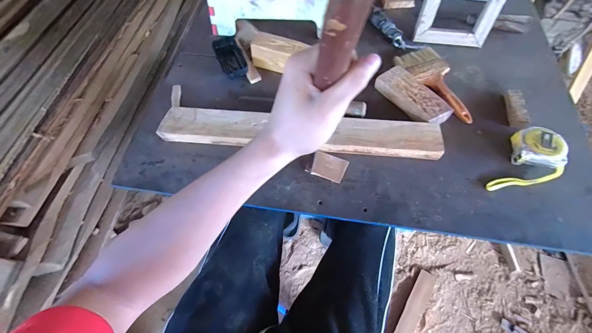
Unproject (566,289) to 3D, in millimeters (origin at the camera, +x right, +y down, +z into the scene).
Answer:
(1026, 467, 1029)

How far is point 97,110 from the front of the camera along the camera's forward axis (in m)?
1.149

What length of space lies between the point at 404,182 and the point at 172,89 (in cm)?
46.4

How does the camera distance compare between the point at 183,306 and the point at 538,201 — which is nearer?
the point at 538,201

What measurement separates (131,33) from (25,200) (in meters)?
0.868

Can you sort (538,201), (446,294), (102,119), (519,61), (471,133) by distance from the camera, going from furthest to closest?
(102,119)
(446,294)
(519,61)
(471,133)
(538,201)

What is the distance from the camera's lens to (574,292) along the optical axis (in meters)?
1.020

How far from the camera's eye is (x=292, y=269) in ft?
3.536

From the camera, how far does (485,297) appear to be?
3.358 feet

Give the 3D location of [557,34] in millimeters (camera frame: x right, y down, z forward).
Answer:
(1111, -560, 1154)

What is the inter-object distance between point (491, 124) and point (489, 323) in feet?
2.877

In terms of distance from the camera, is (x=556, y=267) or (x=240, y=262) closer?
(x=240, y=262)

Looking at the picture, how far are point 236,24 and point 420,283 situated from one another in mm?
1062

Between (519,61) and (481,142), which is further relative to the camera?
(519,61)

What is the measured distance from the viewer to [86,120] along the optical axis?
1112mm

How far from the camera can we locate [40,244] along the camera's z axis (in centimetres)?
98.8

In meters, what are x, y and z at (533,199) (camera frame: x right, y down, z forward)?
(0.373, 0.052, 0.426)

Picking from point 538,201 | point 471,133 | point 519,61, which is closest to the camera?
point 538,201

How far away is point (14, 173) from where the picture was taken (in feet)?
3.083

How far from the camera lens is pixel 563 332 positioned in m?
0.968

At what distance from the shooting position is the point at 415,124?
462 millimetres

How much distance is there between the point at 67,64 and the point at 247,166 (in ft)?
4.273

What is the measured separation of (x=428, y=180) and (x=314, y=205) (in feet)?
0.624
